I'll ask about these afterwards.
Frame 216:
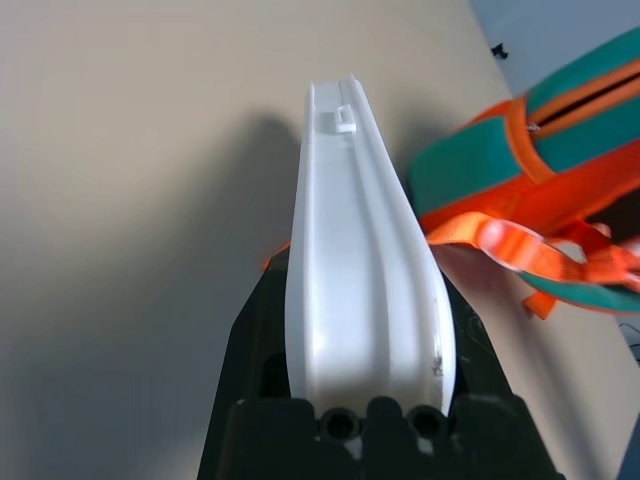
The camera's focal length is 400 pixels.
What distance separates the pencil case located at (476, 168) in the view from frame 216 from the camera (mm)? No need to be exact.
298 mm

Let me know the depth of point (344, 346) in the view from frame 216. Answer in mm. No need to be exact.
77 mm

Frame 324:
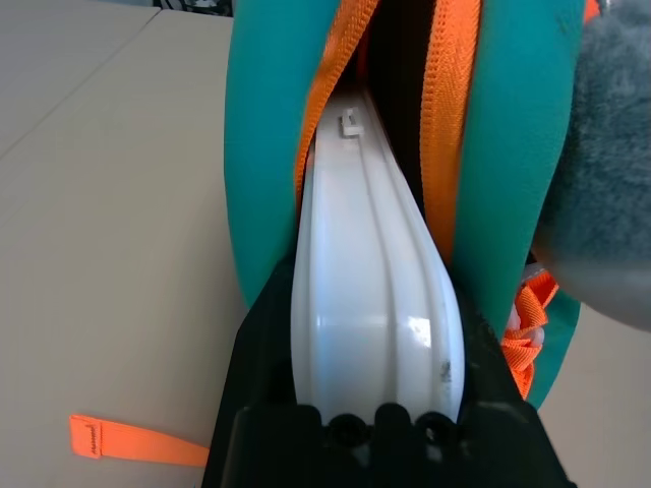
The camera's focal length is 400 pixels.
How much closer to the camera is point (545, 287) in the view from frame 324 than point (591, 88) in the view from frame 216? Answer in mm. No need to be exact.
58 mm

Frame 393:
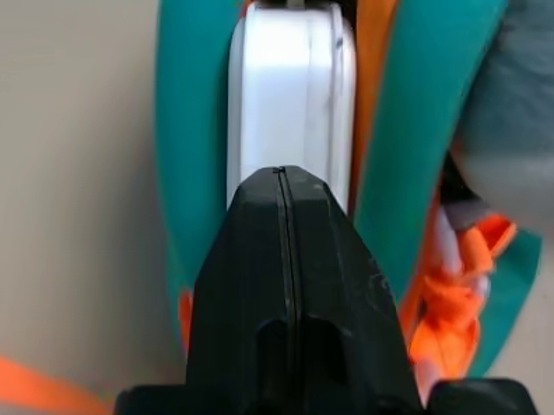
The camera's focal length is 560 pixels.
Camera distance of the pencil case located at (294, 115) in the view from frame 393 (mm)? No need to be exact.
127 mm

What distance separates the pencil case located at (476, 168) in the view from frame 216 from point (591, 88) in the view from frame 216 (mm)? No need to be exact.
86 mm

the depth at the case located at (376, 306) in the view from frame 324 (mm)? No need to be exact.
74 mm

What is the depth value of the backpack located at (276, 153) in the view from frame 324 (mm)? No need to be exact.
101 mm

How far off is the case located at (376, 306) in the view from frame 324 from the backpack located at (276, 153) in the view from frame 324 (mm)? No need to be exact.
49 mm

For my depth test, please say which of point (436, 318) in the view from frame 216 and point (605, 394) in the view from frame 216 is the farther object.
point (605, 394) in the view from frame 216

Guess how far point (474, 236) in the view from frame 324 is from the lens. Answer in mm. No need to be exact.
96 mm

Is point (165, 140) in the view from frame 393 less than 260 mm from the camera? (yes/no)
yes

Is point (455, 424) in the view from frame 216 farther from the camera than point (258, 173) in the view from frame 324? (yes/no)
no

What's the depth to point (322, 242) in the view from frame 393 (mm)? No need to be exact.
92 mm

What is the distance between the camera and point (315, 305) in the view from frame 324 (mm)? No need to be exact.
75 mm

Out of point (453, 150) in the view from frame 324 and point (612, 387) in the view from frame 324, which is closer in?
point (453, 150) in the view from frame 324

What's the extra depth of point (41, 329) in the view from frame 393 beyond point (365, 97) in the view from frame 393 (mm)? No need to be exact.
145 mm

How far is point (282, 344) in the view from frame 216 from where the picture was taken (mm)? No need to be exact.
82 mm

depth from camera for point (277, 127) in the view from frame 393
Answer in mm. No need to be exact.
127 mm

